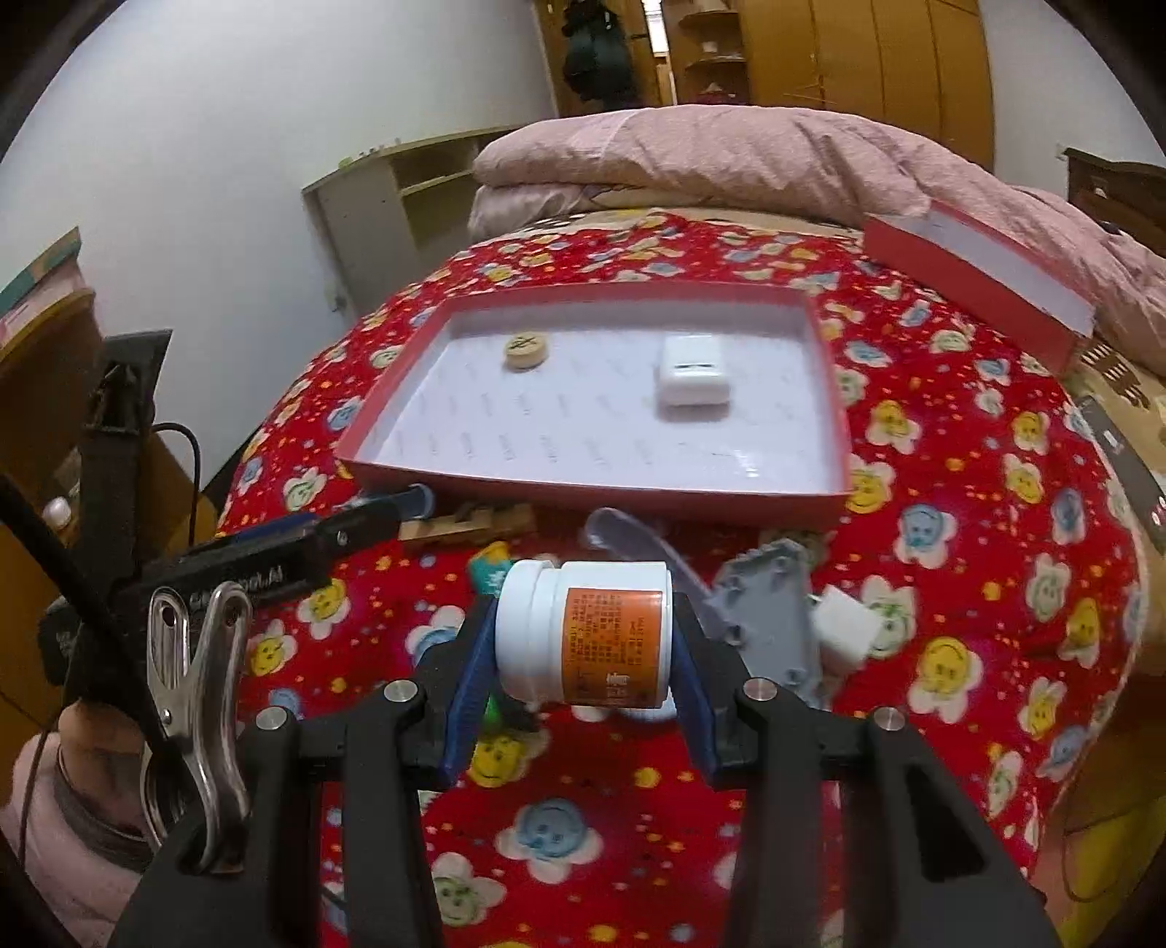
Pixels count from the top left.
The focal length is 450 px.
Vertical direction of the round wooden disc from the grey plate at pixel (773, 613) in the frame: up
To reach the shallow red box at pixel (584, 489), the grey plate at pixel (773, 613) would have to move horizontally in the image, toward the left.
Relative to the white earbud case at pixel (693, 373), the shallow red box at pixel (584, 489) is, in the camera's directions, 6 centimetres to the left, 6 centimetres down and 4 centimetres back.
